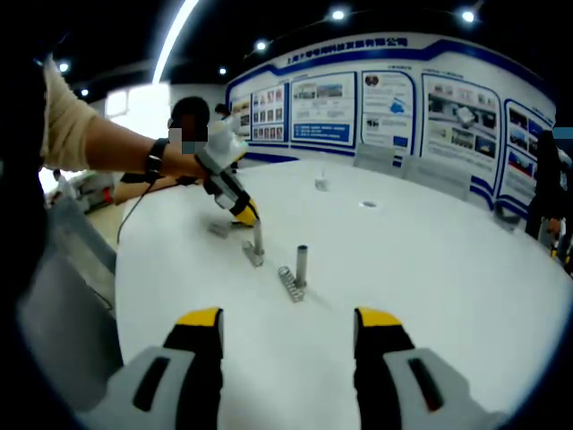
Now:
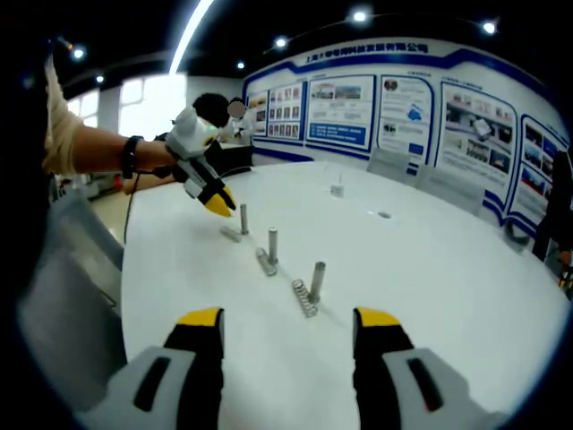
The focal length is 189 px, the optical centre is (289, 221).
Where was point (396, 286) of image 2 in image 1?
[383, 268]
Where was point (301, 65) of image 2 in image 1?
[282, 67]
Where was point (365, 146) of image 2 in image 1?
[350, 142]
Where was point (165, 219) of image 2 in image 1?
[155, 223]
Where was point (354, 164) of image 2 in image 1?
[339, 161]
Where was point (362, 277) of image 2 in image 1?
[348, 261]
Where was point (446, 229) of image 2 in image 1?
[433, 214]
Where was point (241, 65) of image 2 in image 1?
[223, 71]
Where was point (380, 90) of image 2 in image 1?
[361, 87]
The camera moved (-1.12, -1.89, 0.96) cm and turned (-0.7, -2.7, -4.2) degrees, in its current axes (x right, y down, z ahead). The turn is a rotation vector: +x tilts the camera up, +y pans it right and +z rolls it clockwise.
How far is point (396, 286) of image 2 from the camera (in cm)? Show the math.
Same point in image 1: (383, 268)
Lens distortion: too large to triangulate
Depth ≈ 23.8 cm
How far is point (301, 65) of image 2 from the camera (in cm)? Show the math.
Same point in image 1: (282, 67)
Lens distortion: too large to triangulate
Depth ≈ 240.2 cm
